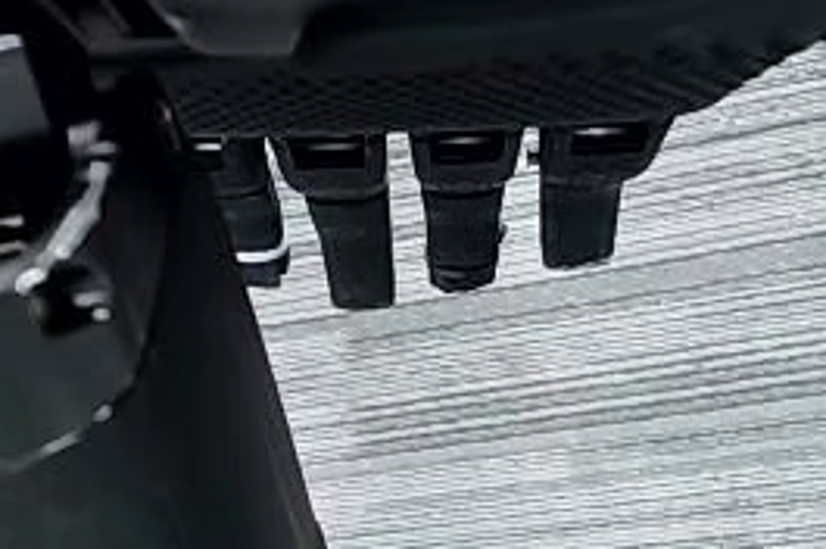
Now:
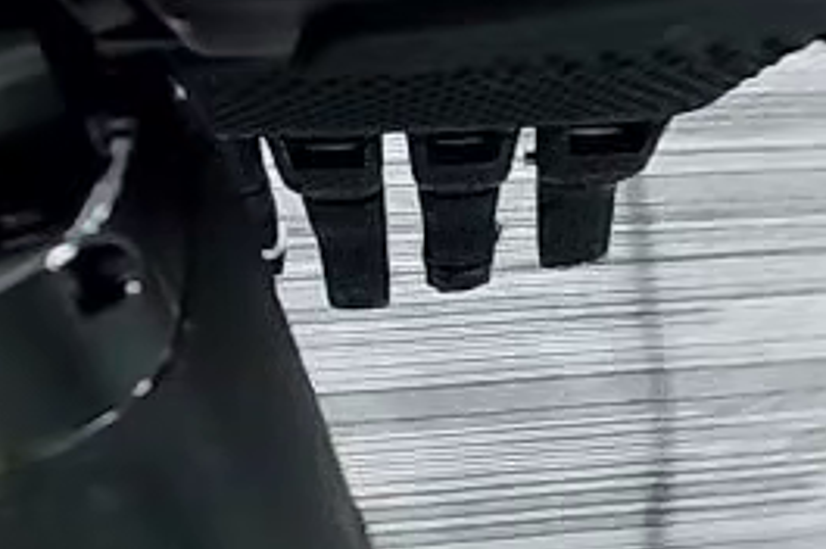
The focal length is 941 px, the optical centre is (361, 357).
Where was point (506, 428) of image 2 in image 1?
[707, 298]
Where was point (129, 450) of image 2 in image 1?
on the gripper
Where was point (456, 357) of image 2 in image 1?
[649, 232]
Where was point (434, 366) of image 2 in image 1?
[627, 243]
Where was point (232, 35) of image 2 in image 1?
on the gripper
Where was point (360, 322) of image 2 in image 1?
hidden
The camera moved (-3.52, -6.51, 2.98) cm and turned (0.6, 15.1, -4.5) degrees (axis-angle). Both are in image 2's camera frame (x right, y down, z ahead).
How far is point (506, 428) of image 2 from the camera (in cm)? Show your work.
Same point in image 1: (707, 298)
Lens distortion: small
With the camera's turn undone = (707, 298) rotated by (-0.6, -15.1, 4.5) degrees = (448, 327)
Disparity in y = 327 - 428 = -101 px
Pixels from centre = 327 - 357 = -30 px
Depth = (focal length * move down - pixels from centre * move ahead) / disparity = (941 * (-6.51) - (-30) * 2.98) / (-101) = (-6125.91 - (-89.4)) / (-101) = -6036.51 / (-101) = 59.8 cm
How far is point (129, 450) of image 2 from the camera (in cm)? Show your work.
Same point in image 1: it moves with the camera, so can't triangulate
Depth: about 6.5 cm
